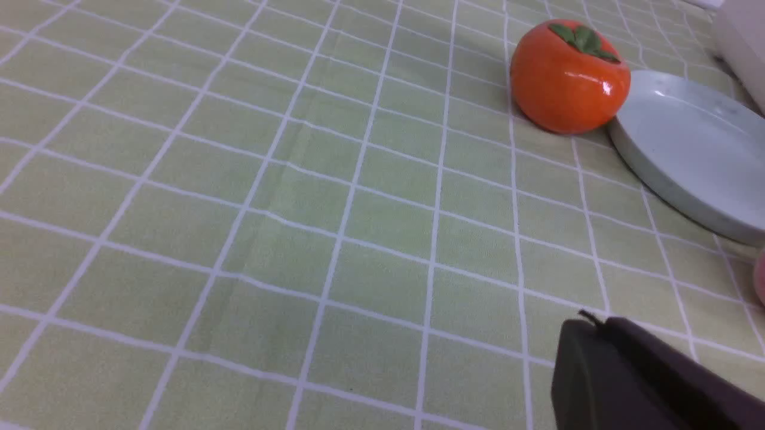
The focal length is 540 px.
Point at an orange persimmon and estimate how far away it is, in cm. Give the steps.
Pixel: (569, 74)
Opposite edges: (519, 40), (613, 115)
Size in the image = √((613 − 519)² + (115 − 40)²) = 120 px
Actual size ≈ 7.9 cm
Depth = focal length × actual size / size in the image = 540 × 7.9 / 120 = 35.5 cm
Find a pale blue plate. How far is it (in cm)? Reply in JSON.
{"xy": [694, 149], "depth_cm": 41.3}
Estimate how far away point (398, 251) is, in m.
0.259
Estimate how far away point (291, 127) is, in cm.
29.8
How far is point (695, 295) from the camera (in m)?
0.305
